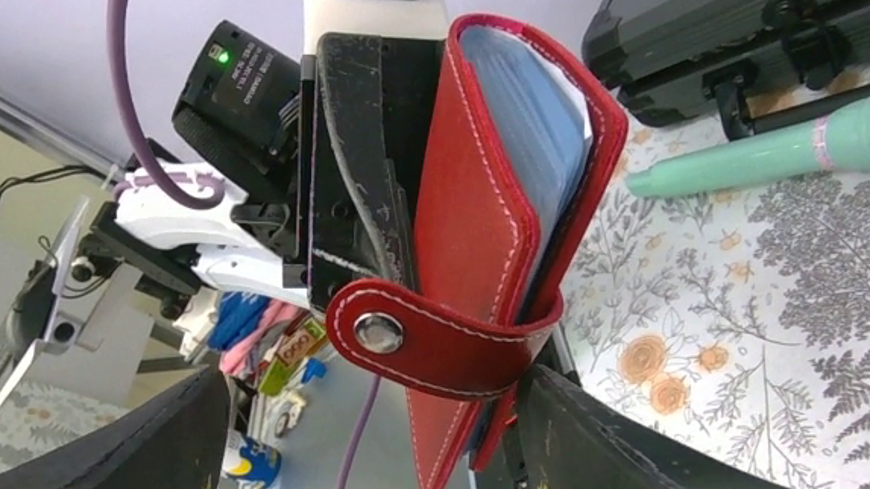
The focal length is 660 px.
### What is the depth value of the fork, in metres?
The camera can't see the fork from here.

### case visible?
Yes

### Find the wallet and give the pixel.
(475, 230)

